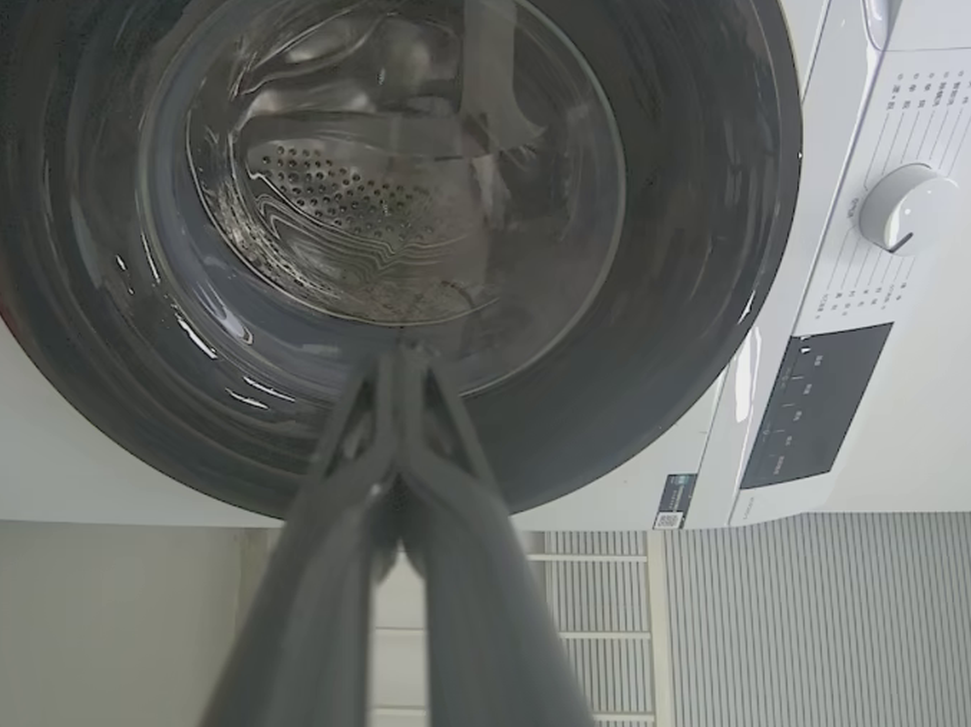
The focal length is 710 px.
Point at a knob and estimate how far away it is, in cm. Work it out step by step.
Position in the image: (902, 207)
Opposite edges: (885, 250), (933, 169)
Apparent size = sqrt((933 - 885)^2 + (250 - 169)^2) = 94 px
True size ≈ 5.8 cm
Depth = focal length * true size / apparent size = 710 * 5.8 / 94 = 43.8 cm
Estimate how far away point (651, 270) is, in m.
0.442
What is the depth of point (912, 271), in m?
0.492
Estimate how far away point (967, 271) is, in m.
0.515
